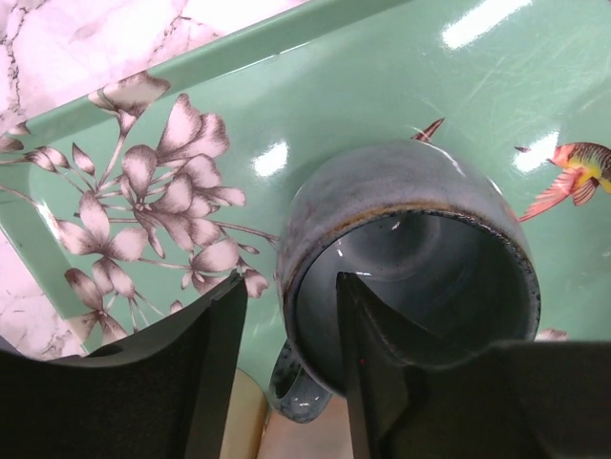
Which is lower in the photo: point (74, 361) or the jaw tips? Point (74, 361)
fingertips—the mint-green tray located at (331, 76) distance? 9.6 centimetres
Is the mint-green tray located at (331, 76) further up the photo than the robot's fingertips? Yes
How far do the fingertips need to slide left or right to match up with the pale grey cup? Right by 7.4 centimetres
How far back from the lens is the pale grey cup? 17.6 centimetres
